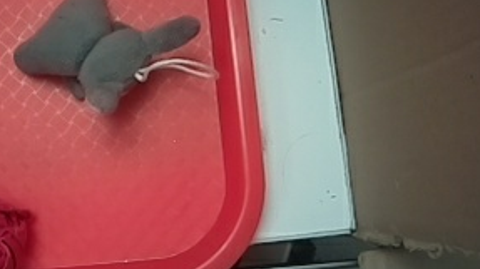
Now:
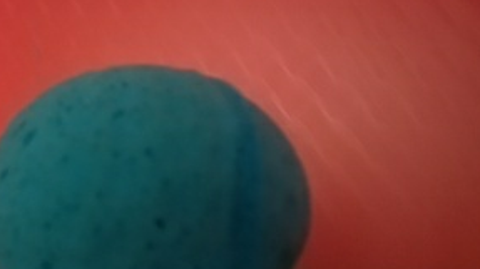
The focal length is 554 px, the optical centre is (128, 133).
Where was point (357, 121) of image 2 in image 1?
out of view
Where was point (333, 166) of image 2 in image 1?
out of view
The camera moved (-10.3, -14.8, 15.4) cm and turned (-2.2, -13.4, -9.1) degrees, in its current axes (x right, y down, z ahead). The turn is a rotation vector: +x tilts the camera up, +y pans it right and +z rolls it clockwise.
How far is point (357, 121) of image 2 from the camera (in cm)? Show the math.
Match in image 1: out of view, so can't triangulate
Depth ≈ 16.9 cm
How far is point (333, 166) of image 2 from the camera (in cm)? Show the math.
Match in image 1: out of view, so can't triangulate
Depth ≈ 17.0 cm
